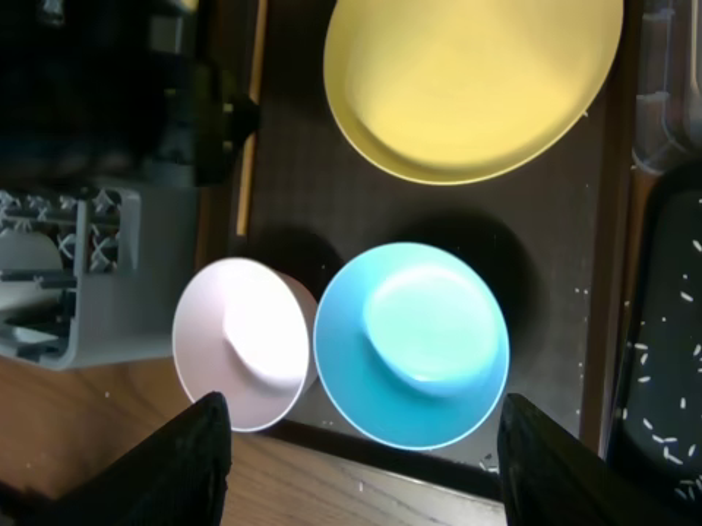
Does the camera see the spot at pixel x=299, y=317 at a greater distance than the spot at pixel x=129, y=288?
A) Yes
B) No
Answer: B
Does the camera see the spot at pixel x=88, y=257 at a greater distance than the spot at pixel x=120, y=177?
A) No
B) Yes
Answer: B
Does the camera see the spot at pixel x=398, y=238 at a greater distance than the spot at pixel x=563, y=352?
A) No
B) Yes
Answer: B
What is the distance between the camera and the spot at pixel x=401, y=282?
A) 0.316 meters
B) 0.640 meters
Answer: A
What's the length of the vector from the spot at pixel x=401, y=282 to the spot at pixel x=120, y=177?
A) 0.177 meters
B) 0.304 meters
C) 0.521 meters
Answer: A
